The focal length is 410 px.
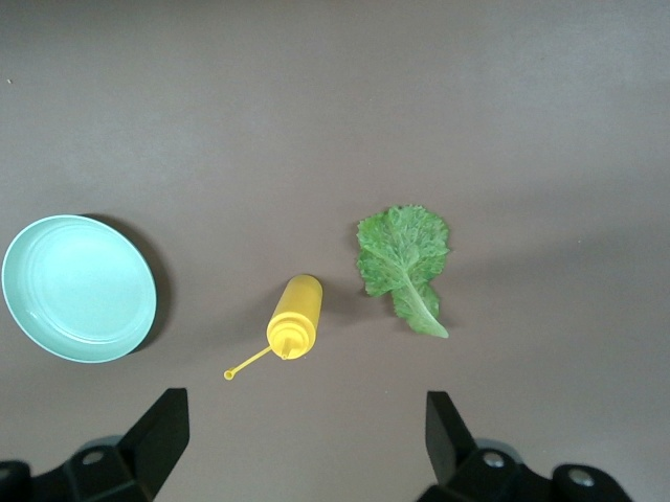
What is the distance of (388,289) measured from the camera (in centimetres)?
50.4

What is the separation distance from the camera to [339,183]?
493 mm

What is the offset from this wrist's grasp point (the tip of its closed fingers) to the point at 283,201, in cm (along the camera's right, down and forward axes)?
(-5.6, -12.3, 33.7)

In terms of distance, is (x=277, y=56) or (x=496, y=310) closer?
(x=277, y=56)

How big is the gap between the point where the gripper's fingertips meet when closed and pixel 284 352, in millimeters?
218

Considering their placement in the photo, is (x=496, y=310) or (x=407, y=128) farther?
(x=496, y=310)

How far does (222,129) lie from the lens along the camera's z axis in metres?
0.484

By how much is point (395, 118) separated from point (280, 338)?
0.282 metres

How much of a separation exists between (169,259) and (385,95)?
33.9 cm

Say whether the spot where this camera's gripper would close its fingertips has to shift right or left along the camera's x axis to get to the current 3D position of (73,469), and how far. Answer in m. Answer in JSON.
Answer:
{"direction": "left", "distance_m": 0.055}

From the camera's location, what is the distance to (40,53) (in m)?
0.473

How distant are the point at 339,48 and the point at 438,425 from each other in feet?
1.436

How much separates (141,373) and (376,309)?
34.1 centimetres

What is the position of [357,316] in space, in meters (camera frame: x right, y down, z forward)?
(0.026, 0.084, 0.532)

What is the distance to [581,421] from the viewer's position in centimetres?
55.4

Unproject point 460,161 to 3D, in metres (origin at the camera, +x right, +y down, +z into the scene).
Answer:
(0.146, -0.108, 0.481)

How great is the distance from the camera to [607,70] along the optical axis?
1.479 feet

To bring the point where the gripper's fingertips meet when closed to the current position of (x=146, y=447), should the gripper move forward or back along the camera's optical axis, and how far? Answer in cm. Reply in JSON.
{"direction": "back", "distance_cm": 4.7}

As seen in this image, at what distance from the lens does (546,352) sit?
53.3 cm

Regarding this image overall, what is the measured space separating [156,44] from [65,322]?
0.379m

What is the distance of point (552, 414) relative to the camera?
0.553 m

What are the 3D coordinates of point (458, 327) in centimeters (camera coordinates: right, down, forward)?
(15.8, 9.9, 53.0)

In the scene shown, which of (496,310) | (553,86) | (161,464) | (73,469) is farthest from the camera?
(496,310)

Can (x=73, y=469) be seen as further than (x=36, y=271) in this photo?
No

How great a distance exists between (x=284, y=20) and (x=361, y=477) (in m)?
0.615

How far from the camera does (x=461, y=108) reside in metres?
0.467

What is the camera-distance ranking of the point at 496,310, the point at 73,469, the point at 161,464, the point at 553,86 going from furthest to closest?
the point at 496,310
the point at 553,86
the point at 161,464
the point at 73,469
